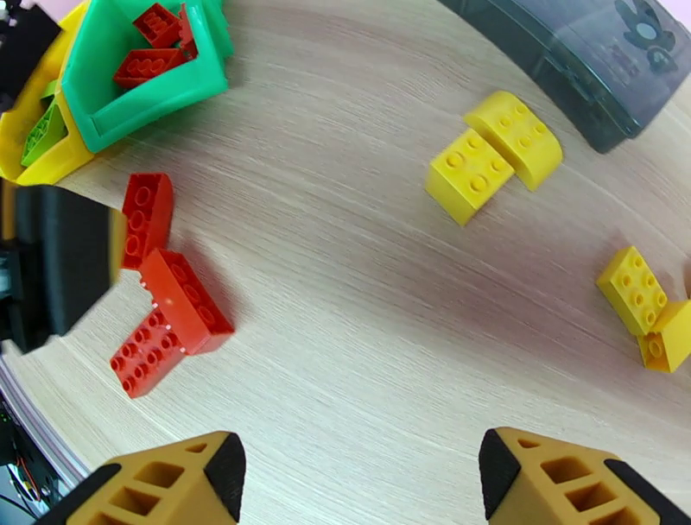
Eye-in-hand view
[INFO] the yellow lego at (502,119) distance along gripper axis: 15 centimetres.
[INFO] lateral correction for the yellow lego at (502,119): Right.
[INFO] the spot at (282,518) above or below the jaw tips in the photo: Below.
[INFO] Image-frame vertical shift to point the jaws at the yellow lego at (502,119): Up.
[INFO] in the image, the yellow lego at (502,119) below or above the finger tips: Above.
